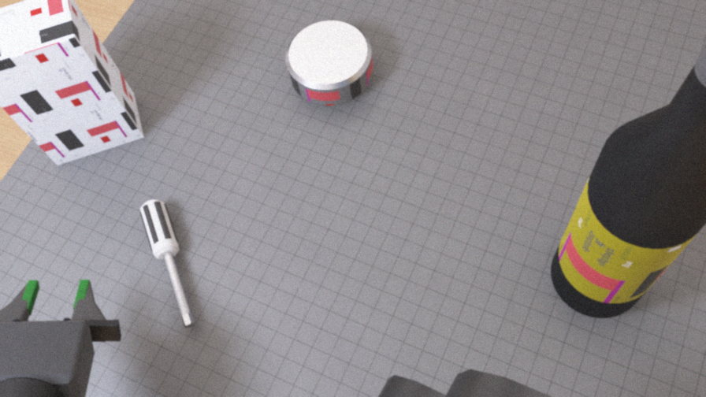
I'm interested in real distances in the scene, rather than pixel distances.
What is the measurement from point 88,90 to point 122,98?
4.6 cm

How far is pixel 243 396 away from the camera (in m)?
0.569

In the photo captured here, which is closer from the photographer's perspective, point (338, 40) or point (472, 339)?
point (472, 339)

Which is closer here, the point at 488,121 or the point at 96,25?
the point at 488,121

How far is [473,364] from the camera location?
564mm

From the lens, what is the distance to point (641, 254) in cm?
44.8

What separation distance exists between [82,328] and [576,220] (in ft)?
1.164

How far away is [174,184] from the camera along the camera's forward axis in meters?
0.665

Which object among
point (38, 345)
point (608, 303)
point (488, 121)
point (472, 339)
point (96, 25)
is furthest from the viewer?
point (96, 25)

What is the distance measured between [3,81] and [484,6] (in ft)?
1.527

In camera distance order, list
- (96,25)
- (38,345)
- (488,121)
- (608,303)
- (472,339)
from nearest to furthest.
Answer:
(38,345)
(608,303)
(472,339)
(488,121)
(96,25)

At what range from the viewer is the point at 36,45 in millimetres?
555

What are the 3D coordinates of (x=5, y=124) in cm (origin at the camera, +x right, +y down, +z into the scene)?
(-85.2, -18.2, 169.9)

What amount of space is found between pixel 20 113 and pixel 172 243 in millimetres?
174

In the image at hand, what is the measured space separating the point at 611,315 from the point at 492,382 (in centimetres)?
34.6

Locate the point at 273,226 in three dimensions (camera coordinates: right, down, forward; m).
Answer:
(-0.073, 0.026, 0.636)

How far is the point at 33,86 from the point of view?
0.586 meters

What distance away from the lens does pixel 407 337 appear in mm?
578

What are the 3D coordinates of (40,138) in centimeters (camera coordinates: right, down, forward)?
(-29.0, -5.6, 64.5)

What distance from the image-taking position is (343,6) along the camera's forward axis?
29.34 inches

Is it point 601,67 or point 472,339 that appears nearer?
point 472,339

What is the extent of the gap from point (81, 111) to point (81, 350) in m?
0.251

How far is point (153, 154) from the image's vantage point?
0.683 meters
